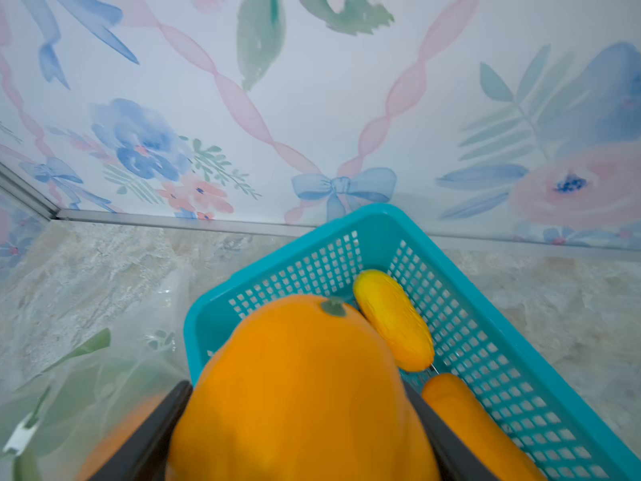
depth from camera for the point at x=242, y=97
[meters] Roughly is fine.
About 0.31 m
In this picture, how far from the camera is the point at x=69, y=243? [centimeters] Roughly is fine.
About 50 cm
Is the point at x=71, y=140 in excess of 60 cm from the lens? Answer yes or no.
No
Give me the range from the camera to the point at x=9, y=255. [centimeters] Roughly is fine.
About 52 cm
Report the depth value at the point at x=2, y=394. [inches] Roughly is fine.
About 14 in
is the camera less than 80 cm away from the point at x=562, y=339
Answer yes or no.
Yes
